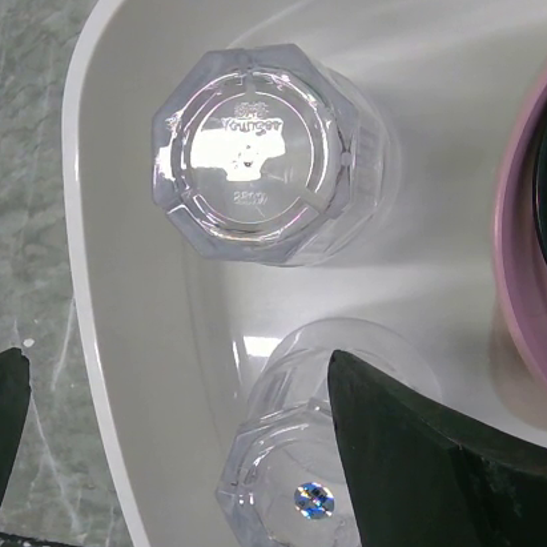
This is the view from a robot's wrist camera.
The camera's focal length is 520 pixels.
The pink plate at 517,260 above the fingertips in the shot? yes
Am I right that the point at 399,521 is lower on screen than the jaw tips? yes
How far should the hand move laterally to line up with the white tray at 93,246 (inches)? 1.4 in to the left
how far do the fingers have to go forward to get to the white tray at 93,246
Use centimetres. ~6.1 cm
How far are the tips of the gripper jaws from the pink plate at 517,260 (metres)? ~0.125 m
